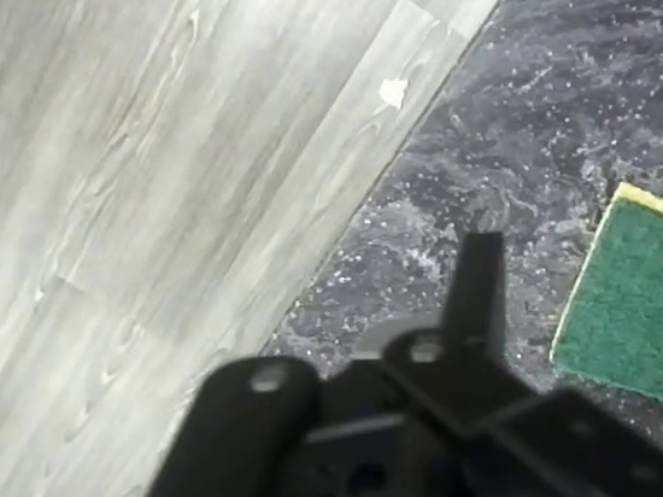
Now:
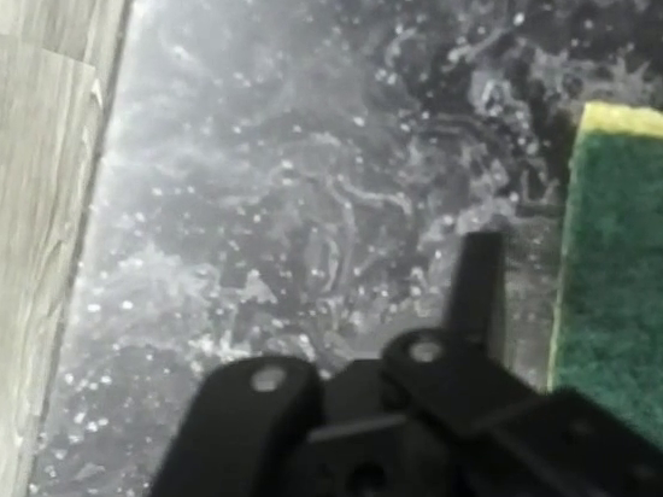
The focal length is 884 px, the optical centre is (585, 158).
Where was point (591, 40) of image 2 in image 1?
[643, 159]
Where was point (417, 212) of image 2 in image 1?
[539, 216]
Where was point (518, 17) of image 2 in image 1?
[614, 141]
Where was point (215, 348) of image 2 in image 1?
[418, 255]
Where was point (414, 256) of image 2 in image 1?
[531, 236]
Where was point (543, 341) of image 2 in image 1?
[571, 286]
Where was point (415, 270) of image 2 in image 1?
[529, 243]
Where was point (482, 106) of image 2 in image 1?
[585, 176]
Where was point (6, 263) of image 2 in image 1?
[73, 141]
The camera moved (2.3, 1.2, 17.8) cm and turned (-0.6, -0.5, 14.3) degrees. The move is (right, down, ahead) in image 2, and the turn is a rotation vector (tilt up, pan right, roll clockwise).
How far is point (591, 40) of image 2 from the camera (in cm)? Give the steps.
In image 1: (643, 159)
Lens distortion: small
With the camera's turn undone = (643, 159) rotated by (0.6, 0.5, -14.3) degrees = (648, 135)
Disparity in y = 135 - 40 = 95 px
Pixels from centre = 135 - 158 = -23 px
Depth = (focal length * move down - pixels from centre * move ahead) / disparity = (884 * 1.2 - (-23) * 17.8) / 95 = (1060.8 - (-409.4)) / 95 = 1470.2 / 95 = 15.5 cm
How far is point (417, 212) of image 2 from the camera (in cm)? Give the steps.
In image 1: (539, 216)
Lens distortion: small
With the camera's turn undone = (539, 216) rotated by (0.6, 0.5, -14.3) degrees = (561, 215)
Disparity in x = 561 - 417 = 144 px
Pixels from centre = 561 - 585 = -24 px
Depth = (focal length * move right - pixels from centre * move ahead) / disparity = (884 * 2.3 - (-24) * 17.8) / 144 = (2033.2 - (-427.2)) / 144 = 2460.4 / 144 = 17.1 cm
